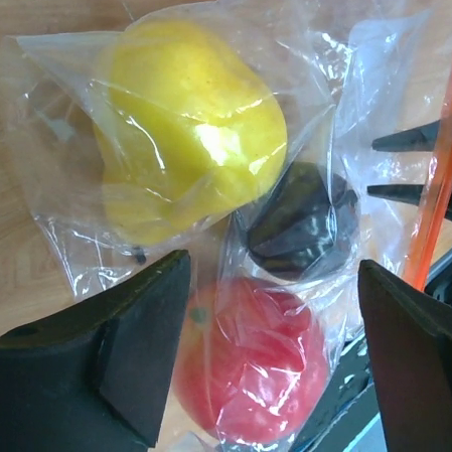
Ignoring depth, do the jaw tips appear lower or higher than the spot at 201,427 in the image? Higher
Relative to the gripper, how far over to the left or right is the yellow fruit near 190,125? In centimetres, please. Left by 2.8 centimetres
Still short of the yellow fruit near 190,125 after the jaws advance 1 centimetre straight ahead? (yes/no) Yes
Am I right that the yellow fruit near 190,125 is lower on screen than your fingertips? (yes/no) No
